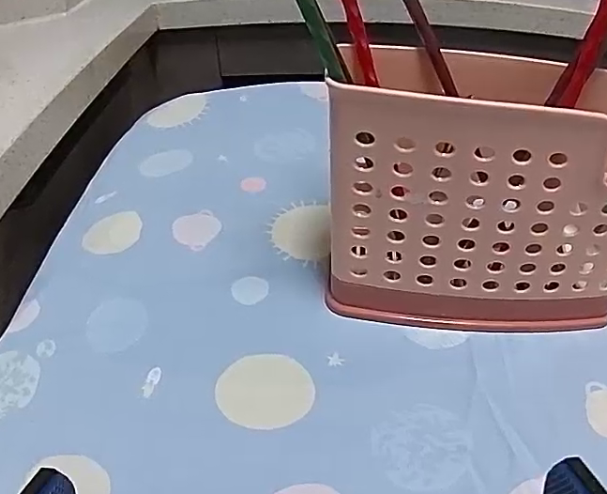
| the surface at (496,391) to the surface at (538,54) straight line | 58.5 cm |
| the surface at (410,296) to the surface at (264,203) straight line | 15.0 cm |
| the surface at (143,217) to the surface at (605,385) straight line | 33.5 cm |
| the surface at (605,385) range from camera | 29.4 cm |
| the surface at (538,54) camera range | 71.8 cm |
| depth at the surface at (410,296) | 33.0 cm |
